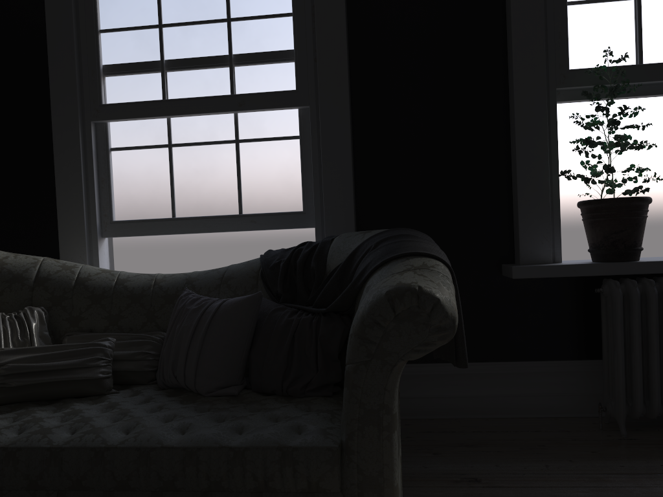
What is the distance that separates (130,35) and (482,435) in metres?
3.14

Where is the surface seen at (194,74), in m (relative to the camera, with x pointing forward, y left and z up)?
(3.49, 0.83, 1.13)

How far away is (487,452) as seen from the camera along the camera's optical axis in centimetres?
288

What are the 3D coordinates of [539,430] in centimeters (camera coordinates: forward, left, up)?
(317, -115, -94)

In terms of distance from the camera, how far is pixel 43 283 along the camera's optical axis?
9.82ft

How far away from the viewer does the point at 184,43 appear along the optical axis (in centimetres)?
349

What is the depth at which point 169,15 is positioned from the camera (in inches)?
138

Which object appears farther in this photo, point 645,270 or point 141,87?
point 141,87

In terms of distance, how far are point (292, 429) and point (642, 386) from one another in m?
2.02

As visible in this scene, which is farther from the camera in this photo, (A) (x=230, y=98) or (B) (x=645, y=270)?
(A) (x=230, y=98)

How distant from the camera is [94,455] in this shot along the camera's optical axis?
6.46 feet

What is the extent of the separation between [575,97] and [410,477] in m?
2.29

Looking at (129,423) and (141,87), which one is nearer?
(129,423)

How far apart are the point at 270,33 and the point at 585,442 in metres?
2.88

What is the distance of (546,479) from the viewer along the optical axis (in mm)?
2527

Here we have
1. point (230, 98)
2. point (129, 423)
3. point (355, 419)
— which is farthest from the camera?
point (230, 98)

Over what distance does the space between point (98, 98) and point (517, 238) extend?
266cm

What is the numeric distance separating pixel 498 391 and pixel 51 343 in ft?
8.14

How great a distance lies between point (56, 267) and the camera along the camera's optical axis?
10.1 ft

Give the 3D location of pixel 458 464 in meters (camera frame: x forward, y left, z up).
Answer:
(2.74, -0.61, -0.98)

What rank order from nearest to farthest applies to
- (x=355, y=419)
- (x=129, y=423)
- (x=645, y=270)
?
(x=355, y=419) → (x=129, y=423) → (x=645, y=270)

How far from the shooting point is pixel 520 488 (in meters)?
2.46

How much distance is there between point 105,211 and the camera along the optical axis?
3.61 metres
